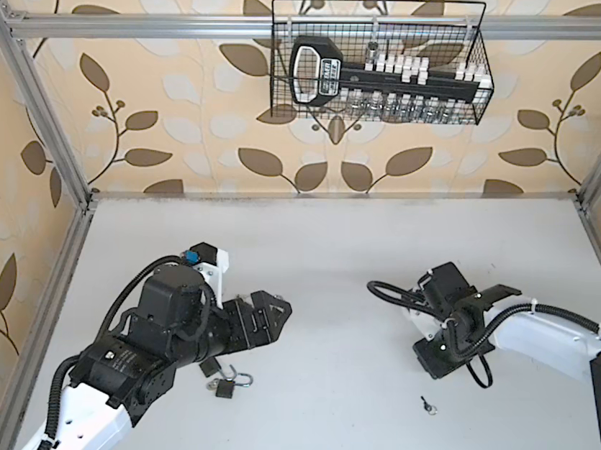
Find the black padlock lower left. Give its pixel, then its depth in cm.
(224, 389), 92.5 cm
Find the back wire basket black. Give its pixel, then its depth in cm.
(334, 61), 84.0 cm
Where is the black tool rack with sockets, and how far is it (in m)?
(393, 86), 0.845 m
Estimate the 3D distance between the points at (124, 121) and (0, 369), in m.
0.54
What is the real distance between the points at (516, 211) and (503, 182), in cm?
7.5
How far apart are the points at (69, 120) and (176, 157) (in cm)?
23.0
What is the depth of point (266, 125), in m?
1.11
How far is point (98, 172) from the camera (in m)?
1.24
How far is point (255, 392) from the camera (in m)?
0.94
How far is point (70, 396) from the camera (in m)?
0.50
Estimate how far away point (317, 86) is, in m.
0.88
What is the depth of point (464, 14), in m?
0.93
